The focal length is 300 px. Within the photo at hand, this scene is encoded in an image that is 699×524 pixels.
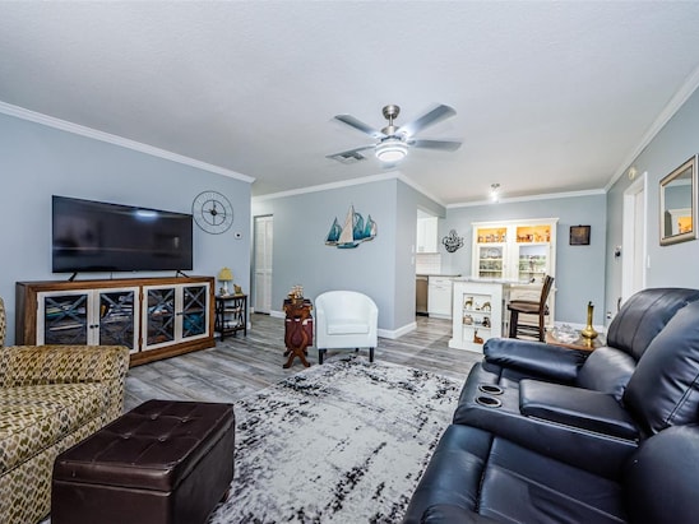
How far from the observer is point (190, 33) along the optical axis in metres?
1.76

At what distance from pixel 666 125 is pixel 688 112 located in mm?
455

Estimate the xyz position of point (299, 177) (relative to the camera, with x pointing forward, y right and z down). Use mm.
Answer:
(4767, -798, -1323)

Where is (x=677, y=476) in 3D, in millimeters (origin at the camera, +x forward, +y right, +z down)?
(782, 831, 543)

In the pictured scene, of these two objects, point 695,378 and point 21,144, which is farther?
point 21,144

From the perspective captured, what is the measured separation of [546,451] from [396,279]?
337 centimetres

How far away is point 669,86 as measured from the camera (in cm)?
223

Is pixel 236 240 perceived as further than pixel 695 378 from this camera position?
Yes

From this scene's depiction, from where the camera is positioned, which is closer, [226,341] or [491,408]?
[491,408]

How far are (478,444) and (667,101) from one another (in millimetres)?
3082

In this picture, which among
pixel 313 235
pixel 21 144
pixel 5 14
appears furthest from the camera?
pixel 313 235

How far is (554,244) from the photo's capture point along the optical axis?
5520mm

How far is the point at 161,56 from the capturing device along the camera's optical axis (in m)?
1.95

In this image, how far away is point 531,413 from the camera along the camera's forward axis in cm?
121

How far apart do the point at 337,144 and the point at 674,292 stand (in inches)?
117

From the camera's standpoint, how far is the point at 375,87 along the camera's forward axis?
2259mm

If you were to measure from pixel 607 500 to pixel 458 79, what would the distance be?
7.78 ft

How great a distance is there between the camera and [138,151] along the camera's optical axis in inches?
139

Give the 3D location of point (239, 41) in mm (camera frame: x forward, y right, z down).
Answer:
(1812, -663, -1322)

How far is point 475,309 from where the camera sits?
13.5 feet

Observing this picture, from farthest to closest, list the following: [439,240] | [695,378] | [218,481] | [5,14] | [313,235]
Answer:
[439,240], [313,235], [5,14], [218,481], [695,378]

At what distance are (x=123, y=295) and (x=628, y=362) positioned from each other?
4.04m

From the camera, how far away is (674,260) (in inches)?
93.8
